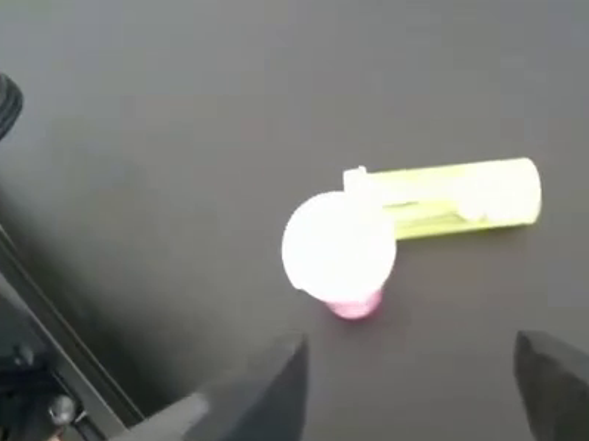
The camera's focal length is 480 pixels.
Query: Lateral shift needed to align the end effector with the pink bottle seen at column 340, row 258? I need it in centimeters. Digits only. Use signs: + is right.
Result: -1.5
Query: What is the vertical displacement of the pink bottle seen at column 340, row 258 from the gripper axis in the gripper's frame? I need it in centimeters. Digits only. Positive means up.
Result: 2.1
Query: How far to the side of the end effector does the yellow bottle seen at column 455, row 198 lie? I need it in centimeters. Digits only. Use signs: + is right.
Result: 2.1
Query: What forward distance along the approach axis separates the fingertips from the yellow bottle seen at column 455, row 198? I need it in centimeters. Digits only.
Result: 6.4
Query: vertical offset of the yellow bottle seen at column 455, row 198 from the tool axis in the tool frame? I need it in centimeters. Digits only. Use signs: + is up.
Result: 2.3
